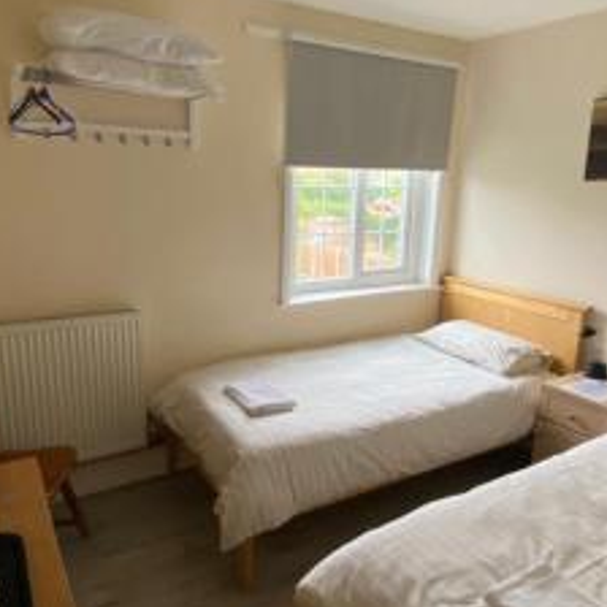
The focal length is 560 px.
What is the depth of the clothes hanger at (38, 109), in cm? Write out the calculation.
Endpoints: (8, 119), (75, 120)
Actual size ≈ 27.1 cm
Size in the image = √((75 - 8)² + (120 - 119)²) = 67 px
Depth = focal length × actual size / size in the image = 560 × 27.1 / 67 = 226.5 cm
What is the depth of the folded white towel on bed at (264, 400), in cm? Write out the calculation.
Endpoints: (229, 400), (296, 400)
Actual size ≈ 29.0 cm
Size in the image = 296 - 229 = 67 px
Depth = focal length × actual size / size in the image = 560 × 29.0 / 67 = 242.4 cm
